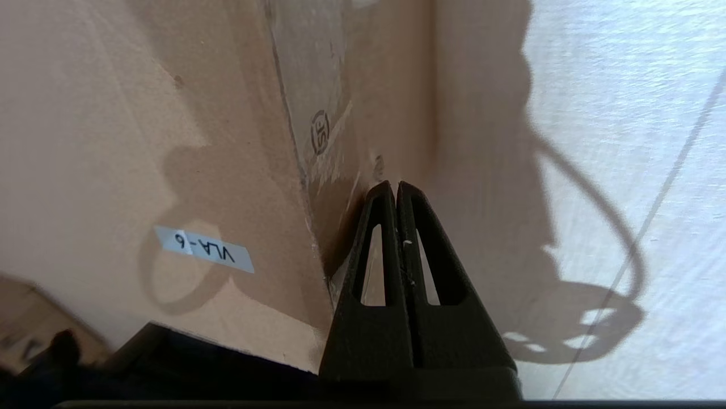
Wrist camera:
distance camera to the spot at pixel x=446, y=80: 0.21 m.
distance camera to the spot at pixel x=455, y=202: 0.27 m.
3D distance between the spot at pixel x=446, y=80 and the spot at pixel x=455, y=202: 0.09 m.
